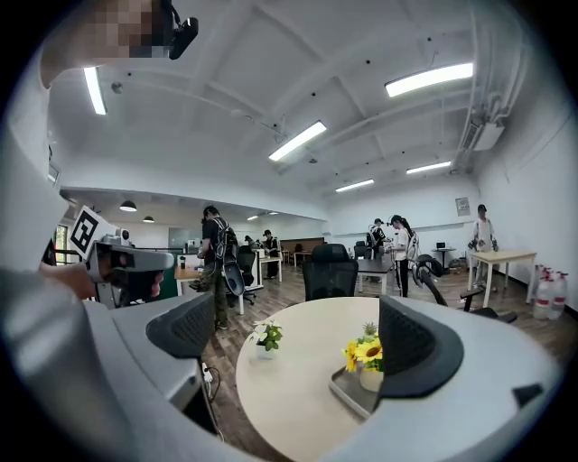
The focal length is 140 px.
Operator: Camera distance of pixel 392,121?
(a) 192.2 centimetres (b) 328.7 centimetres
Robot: (a)
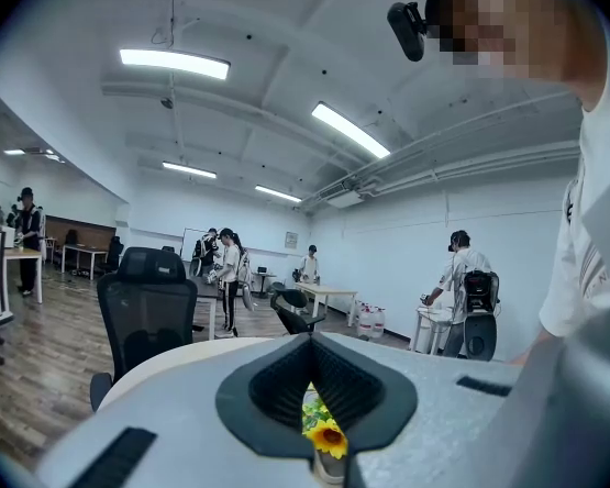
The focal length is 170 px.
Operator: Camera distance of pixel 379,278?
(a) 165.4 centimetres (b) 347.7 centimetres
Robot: (b)
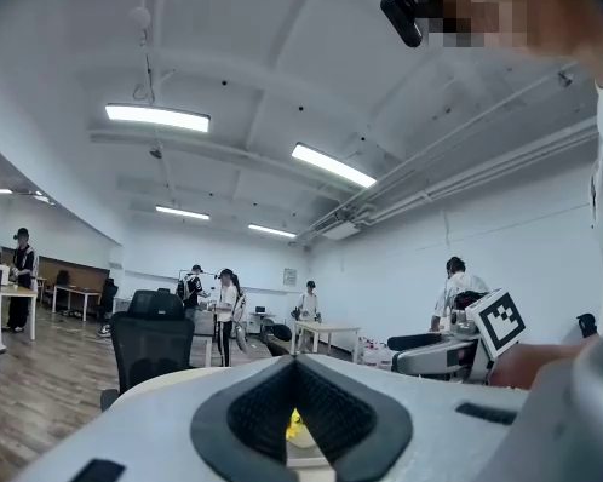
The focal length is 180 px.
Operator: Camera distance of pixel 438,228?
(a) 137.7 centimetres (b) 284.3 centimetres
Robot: (b)
